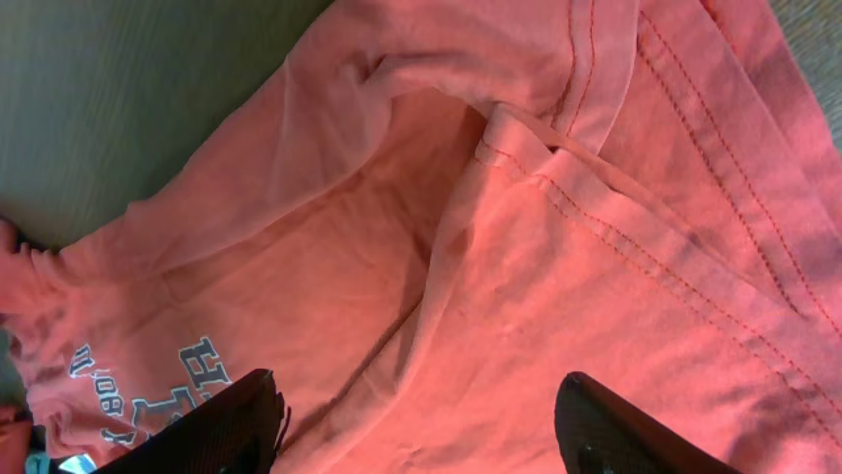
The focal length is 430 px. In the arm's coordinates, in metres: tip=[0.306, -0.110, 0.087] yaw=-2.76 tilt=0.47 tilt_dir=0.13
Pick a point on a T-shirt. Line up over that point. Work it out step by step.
T-shirt: pixel (509, 199)
Where the gripper would land: (520, 257)
Offset right in the image: about -0.006 m
Offset up in the image: about 0.024 m
Image right, in the arm's axes = (cos(yaw), sin(yaw)) = (cos(-2.76), sin(-2.76)) = (-0.928, -0.372)
Image up, in the arm's axes = (-sin(yaw), cos(yaw)) = (0.372, -0.928)
Move = offset right * image right + offset up * image up = -0.006 * (-0.928, -0.372) + 0.024 * (0.372, -0.928) = (0.014, -0.020) m
New position = tip + move = (0.306, -0.110) + (0.014, -0.020) = (0.320, -0.130) m
Distance to move = sqrt(0.014^2 + (-0.020)^2) = 0.024 m
Lined up before the move (within 0.02 m)? 0.024 >= 0.02, so no
